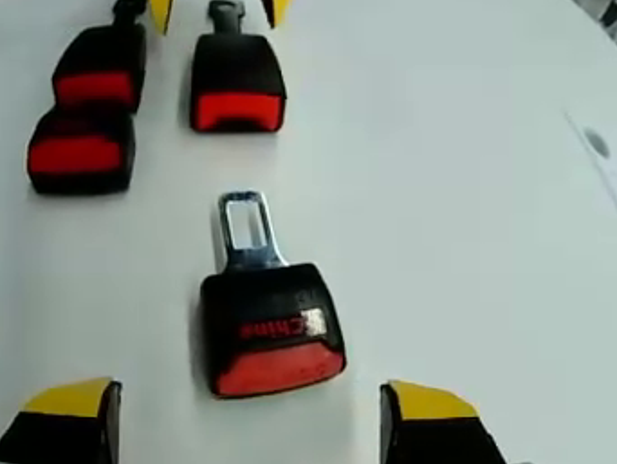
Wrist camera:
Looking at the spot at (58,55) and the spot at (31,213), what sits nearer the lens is the spot at (31,213).
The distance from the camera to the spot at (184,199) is 19 cm.
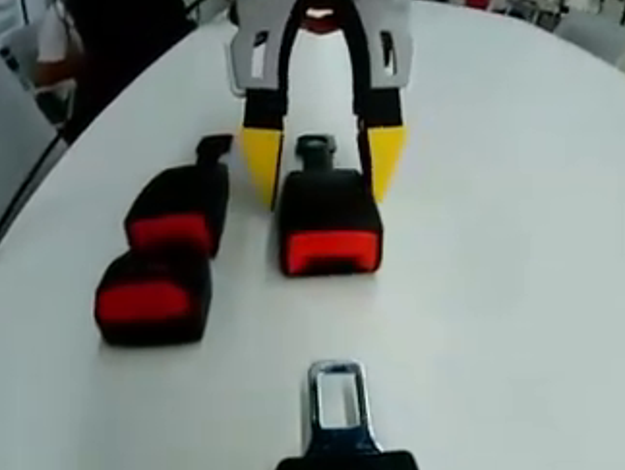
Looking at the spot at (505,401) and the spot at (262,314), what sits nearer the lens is the spot at (505,401).
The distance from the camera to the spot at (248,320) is 19 cm.
